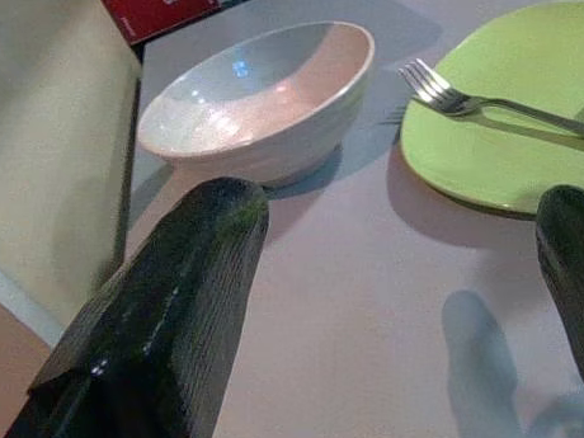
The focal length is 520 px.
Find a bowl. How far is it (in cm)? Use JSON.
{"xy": [259, 103], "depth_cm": 38.7}
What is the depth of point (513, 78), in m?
0.35
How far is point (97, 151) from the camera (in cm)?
46.4
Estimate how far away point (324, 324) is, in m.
0.24
